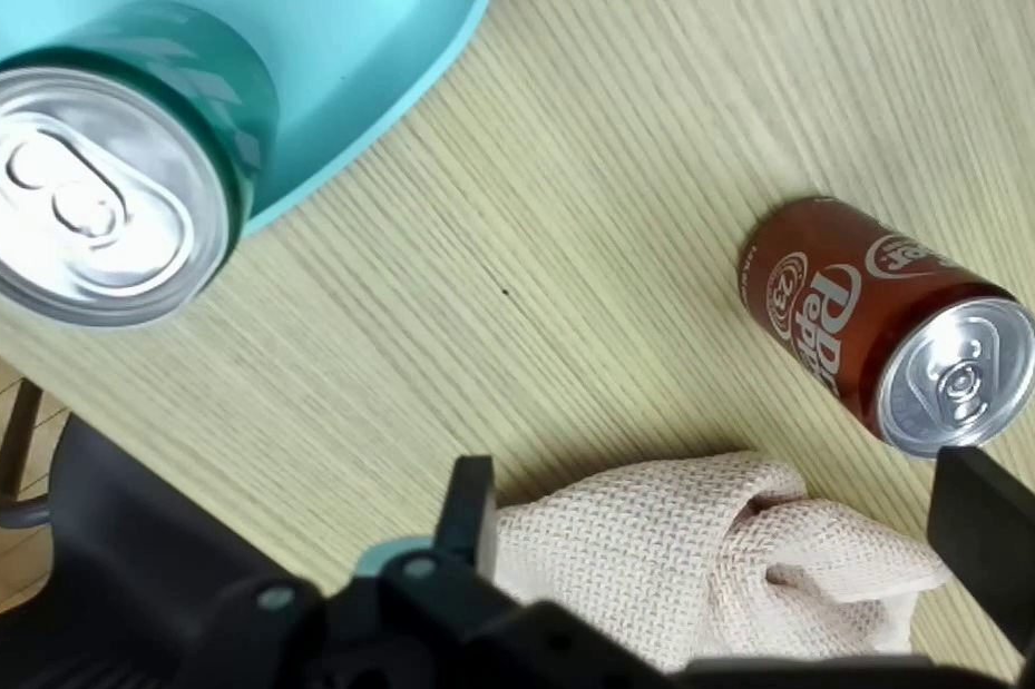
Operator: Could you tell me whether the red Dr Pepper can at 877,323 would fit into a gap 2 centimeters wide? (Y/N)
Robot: N.
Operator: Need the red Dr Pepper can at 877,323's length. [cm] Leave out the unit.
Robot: 11.5
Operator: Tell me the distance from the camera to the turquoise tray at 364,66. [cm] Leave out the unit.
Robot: 26.3
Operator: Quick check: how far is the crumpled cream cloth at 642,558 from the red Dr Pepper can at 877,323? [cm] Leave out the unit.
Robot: 14.4
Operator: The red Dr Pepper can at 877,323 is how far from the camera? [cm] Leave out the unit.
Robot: 24.4
